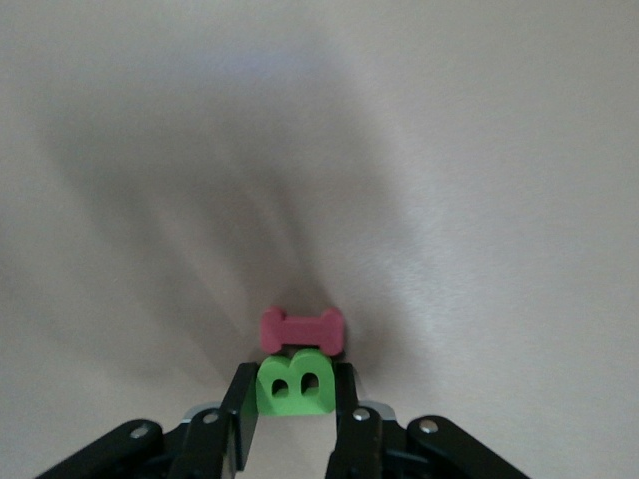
Depth reading at point 427,301? Answer in a sentence.

I'd estimate 15.6 centimetres.

What is the depth value of point 407,58? Tell me briefly.

Estimated at 14.7 centimetres.

In this picture, how far from the camera is point 418,413? Answer in a sentence.

That's 16.0 centimetres.

Depth to point 528,97, please. Tell me briefly.

Estimated at 14.9 centimetres.

